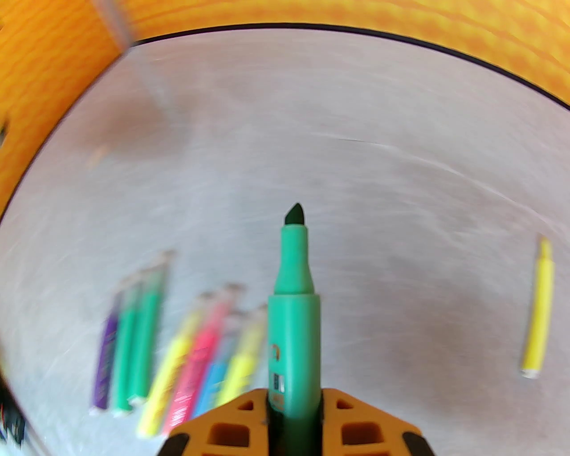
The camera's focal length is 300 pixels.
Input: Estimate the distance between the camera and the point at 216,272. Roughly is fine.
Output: 24 centimeters
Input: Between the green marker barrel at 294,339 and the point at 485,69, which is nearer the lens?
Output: the green marker barrel at 294,339
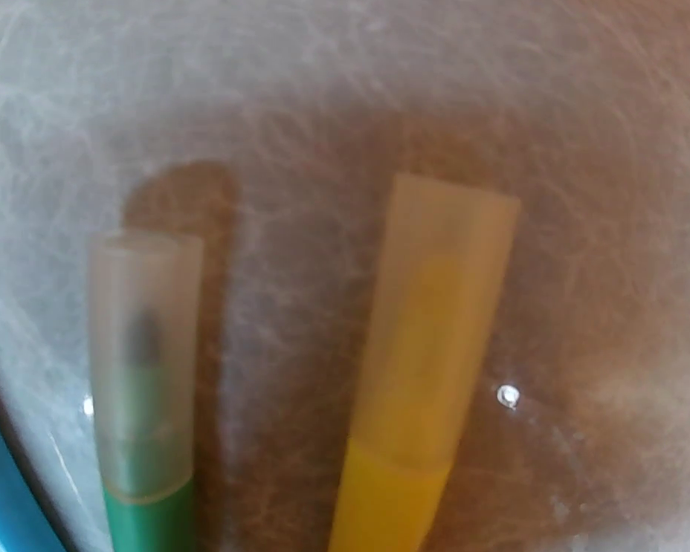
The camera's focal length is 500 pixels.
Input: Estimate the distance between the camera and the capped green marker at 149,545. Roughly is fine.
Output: 7 centimeters
